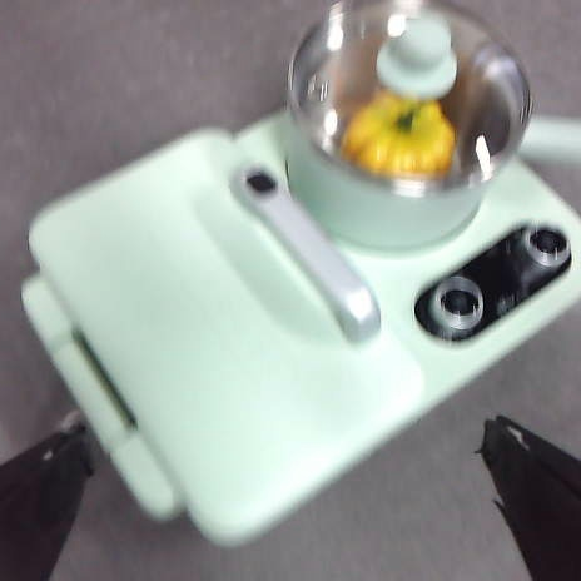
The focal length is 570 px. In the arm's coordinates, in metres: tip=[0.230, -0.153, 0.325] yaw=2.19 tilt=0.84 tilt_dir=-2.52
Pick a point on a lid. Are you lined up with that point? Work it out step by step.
Lid: pixel (421, 50)
Where the gripper would land, going straight down: (296, 548)
Gap right in the image ≈ 0.074 m
Gap up in the image ≈ 0.248 m
Image right, in the arm's axes = (cos(yaw), sin(yaw)) = (cos(2.19), sin(2.19)) = (-0.580, 0.814)
Image up, in the arm's axes = (-sin(yaw), cos(yaw)) = (-0.814, -0.580)
Move = gap right * image right + gap up * image up = 0.074 * (-0.580, 0.814) + 0.248 * (-0.814, -0.580) = (-0.245, -0.084) m
Goal = tip + move = (0.230, -0.153) + (-0.245, -0.084) = (-0.015, -0.237) m
Length of the move = sqrt((-0.245)^2 + (-0.084)^2) = 0.259 m
Lined up (within 0.02 m)? 0.259 >= 0.02, so no
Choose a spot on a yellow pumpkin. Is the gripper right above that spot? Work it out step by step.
Yellow pumpkin: pixel (398, 137)
Where the gripper would land, going straight down: (296, 548)
Gap right in the image ≈ 0.073 m
Gap up in the image ≈ 0.252 m
Image right, in the arm's axes = (cos(yaw), sin(yaw)) = (cos(2.19), sin(2.19)) = (-0.580, 0.814)
Image up, in the arm's axes = (-sin(yaw), cos(yaw)) = (-0.814, -0.580)
Move = gap right * image right + gap up * image up = 0.073 * (-0.580, 0.814) + 0.252 * (-0.814, -0.580) = (-0.247, -0.087) m
Goal = tip + move = (0.230, -0.153) + (-0.247, -0.087) = (-0.017, -0.240) m
Length of the move = sqrt((-0.247)^2 + (-0.087)^2) = 0.262 m
Lined up (within 0.02 m)? 0.262 >= 0.02, so no
